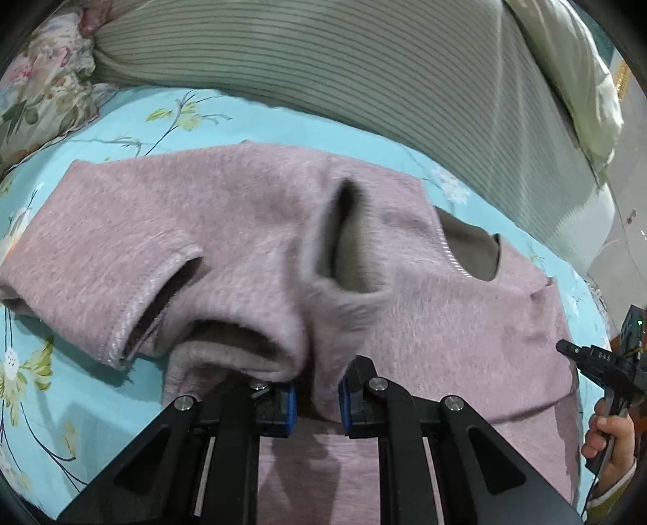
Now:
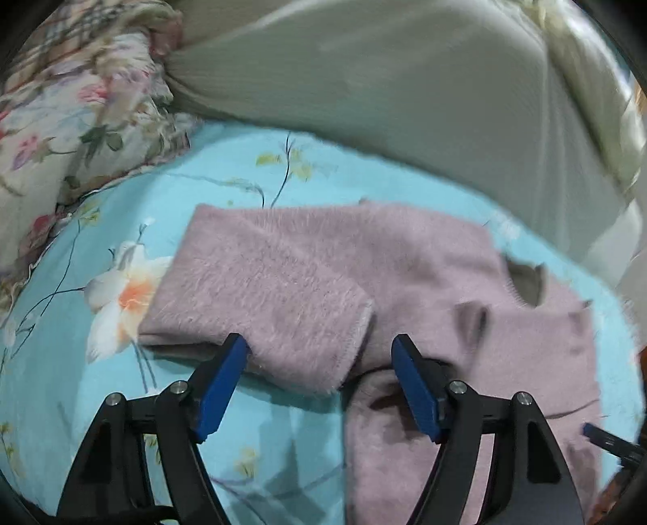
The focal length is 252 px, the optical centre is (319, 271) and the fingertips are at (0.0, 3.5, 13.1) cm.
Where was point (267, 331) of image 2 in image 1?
[54, 277]
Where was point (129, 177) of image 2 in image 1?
[42, 148]
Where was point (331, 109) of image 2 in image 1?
[237, 62]
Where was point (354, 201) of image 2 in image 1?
[235, 145]
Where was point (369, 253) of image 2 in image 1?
[226, 195]
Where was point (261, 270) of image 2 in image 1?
[87, 215]
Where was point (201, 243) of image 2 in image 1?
[55, 195]
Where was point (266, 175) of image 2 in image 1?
[151, 130]
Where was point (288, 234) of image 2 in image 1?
[144, 182]
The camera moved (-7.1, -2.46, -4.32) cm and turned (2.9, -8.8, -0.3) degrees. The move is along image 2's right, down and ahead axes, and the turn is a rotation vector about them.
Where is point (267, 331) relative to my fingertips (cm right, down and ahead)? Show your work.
In image 1: (54, 277)
Lens distortion: too large to triangulate
Depth by eye ≈ 12.4 cm
Right of the camera ≈ -2.7 cm
Down from the camera ≈ 3.1 cm
Offset = (right, down, depth) − fingertips = (-2.7, 3.1, 12.4) − (0.0, 3.5, 13.1) = (-2.7, -0.4, -0.7) cm
Between the fingers? maybe
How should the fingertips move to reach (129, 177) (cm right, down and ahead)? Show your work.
In image 1: (42, 148)
Lens distortion: too large to triangulate
Depth by eye ≈ 20.2 cm
Right of the camera ≈ -20.9 cm
Down from the camera ≈ -10.4 cm
Offset = (right, down, depth) − fingertips = (-20.9, -10.4, 20.2) − (0.0, 3.5, 13.1) = (-20.9, -13.9, 7.1) cm
Between the fingers? no
